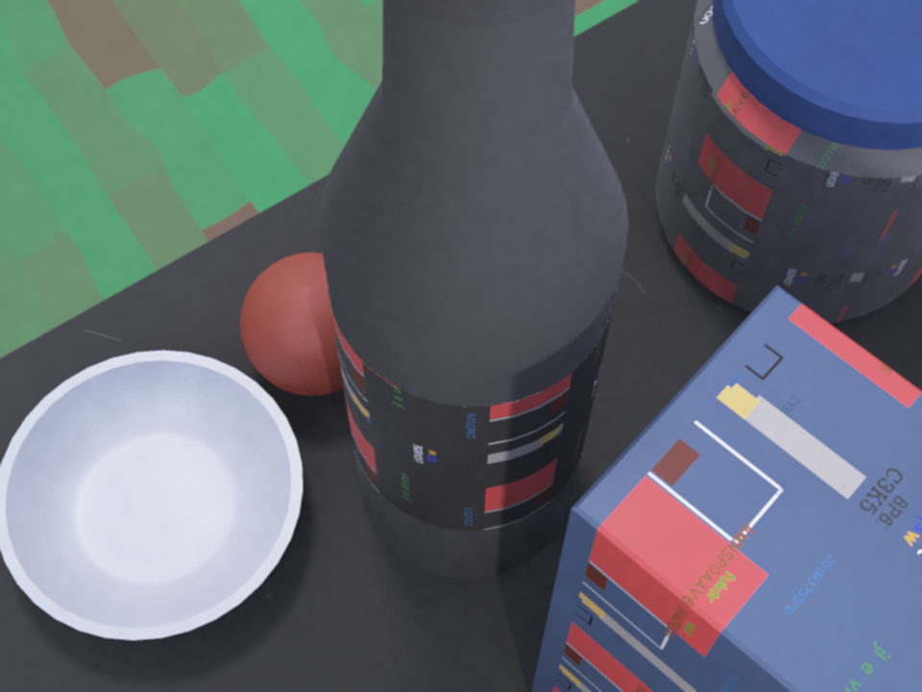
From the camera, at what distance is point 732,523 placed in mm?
241

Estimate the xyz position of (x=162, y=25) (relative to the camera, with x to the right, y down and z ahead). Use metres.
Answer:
(-0.326, -0.351, 1.568)

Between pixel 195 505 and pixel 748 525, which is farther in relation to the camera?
pixel 195 505

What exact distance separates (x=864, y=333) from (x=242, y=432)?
0.183m

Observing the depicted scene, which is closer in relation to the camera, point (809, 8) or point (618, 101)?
point (809, 8)

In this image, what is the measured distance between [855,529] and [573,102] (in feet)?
0.283

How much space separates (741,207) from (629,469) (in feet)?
0.500

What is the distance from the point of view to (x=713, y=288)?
1.376 feet

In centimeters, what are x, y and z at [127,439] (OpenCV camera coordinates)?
(-9.3, 2.6, 40.1)

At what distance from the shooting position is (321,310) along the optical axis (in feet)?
1.248

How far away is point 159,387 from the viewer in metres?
0.401

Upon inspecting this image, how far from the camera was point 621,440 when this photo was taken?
1.333 ft

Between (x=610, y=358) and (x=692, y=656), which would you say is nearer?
(x=692, y=656)

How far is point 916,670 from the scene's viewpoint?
0.230 meters

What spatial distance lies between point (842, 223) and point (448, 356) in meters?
0.146

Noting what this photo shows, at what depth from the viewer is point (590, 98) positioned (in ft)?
1.504

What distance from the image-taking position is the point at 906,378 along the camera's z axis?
0.415 meters

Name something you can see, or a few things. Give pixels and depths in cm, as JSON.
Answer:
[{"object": "ball", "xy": [293, 327], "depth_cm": 38.0}]
